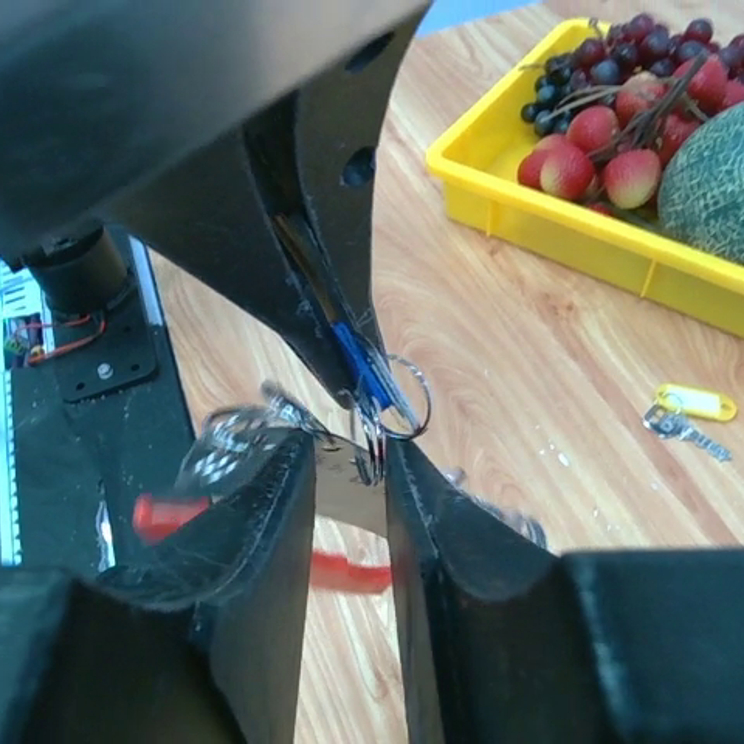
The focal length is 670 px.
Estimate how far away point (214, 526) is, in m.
0.092
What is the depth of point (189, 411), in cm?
46.3
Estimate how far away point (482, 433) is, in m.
0.428
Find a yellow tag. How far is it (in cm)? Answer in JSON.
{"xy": [702, 403], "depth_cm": 42.0}
